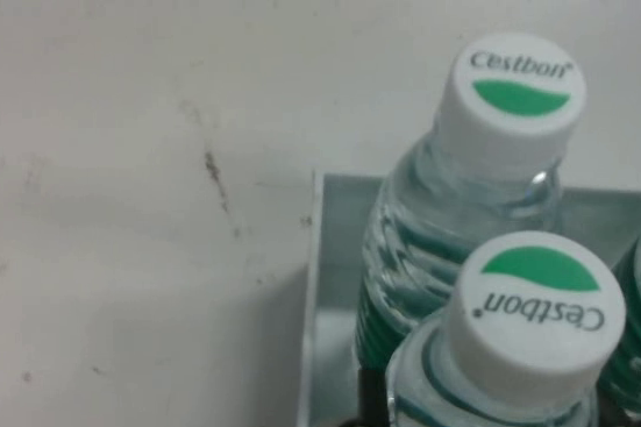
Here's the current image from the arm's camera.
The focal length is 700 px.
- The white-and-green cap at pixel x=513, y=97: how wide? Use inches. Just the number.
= 1.2
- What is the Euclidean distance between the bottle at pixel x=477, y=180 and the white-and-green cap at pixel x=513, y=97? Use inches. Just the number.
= 0.9
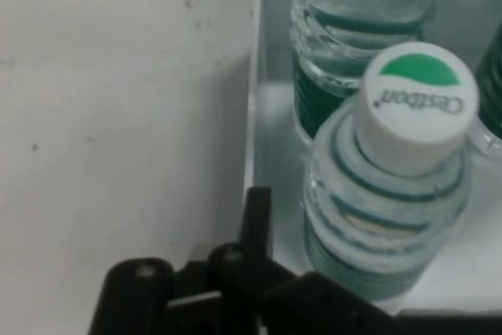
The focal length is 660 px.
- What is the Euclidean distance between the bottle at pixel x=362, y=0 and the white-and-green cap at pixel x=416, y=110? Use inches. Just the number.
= 2.7
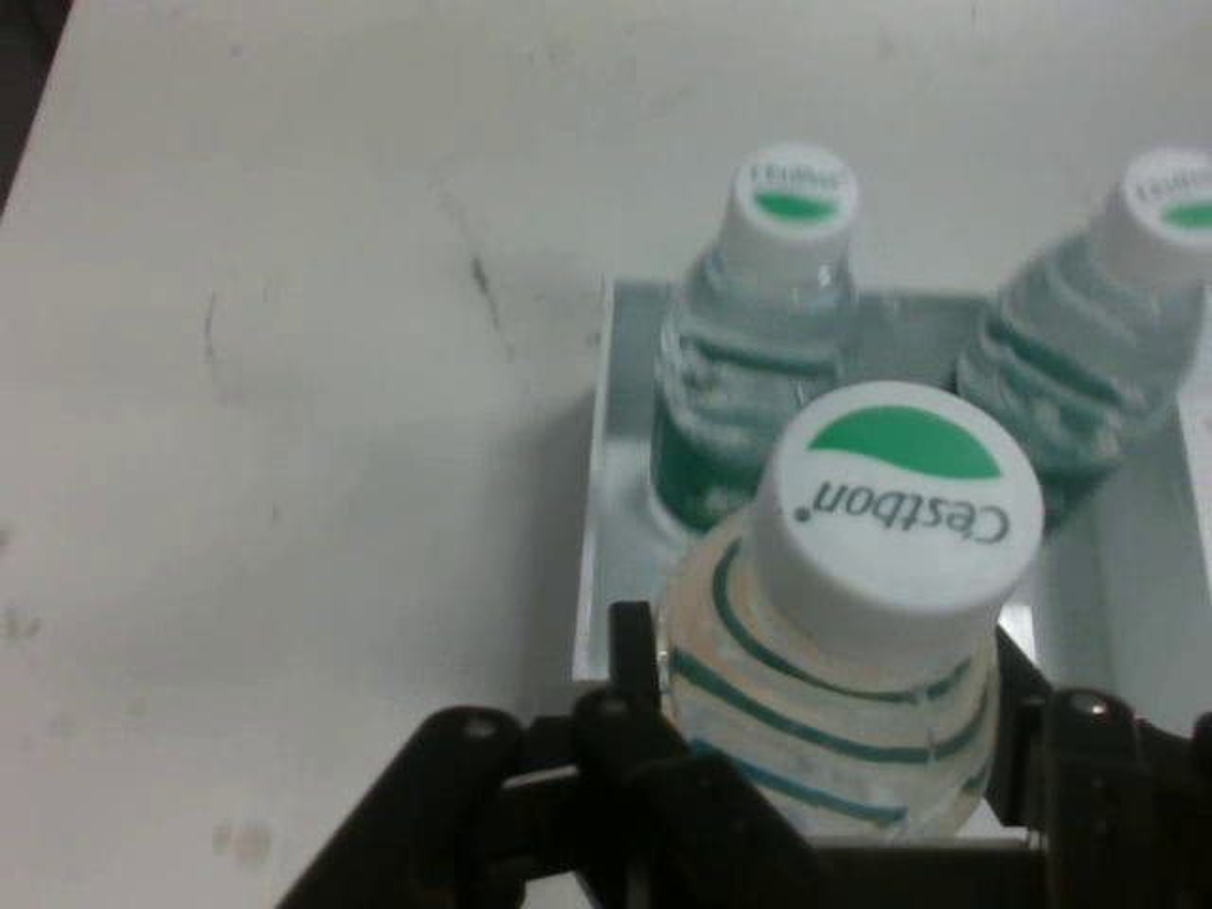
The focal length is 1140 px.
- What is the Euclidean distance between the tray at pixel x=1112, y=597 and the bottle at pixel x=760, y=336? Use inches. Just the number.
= 7.9
